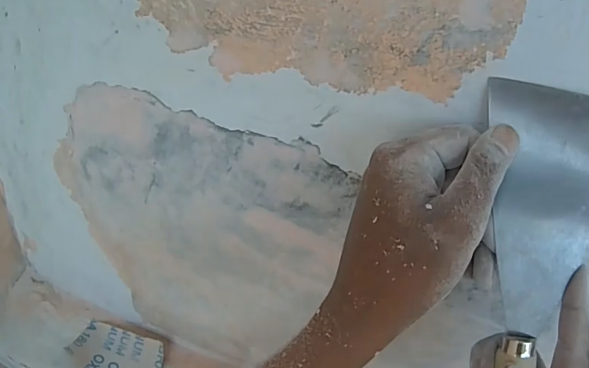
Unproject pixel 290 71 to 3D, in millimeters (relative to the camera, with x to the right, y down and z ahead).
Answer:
(-3, -58, 231)

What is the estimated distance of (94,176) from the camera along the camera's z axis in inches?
12.92

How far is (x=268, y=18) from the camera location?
0.22m

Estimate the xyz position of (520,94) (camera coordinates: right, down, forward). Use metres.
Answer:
(0.103, -0.045, 0.191)

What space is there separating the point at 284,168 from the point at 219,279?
12.5 cm

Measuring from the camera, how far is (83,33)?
257 millimetres

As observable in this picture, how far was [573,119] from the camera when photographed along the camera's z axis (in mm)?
182

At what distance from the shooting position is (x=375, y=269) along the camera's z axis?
7.10 inches

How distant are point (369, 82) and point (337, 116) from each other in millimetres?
27

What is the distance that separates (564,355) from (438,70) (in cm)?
14.8

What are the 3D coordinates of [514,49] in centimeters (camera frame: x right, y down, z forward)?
(9.6, -6.4, 18.3)

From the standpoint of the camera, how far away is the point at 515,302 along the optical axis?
0.19 m

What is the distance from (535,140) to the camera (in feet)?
0.62

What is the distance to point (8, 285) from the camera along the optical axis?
428 millimetres

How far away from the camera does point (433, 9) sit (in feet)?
0.62

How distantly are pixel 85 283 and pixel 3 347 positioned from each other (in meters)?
0.12
